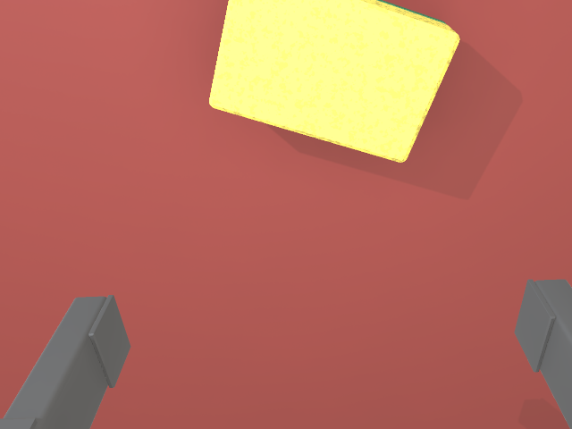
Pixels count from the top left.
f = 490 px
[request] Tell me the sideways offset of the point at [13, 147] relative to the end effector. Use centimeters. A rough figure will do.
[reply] 15 left
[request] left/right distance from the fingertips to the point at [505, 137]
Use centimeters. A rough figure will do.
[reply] 9 right
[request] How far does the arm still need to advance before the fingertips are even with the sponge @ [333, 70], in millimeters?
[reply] 94
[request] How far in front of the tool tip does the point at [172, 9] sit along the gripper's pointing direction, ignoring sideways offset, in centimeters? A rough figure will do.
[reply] 12
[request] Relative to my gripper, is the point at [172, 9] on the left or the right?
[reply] left
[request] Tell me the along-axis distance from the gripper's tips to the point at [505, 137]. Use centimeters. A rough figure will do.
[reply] 12
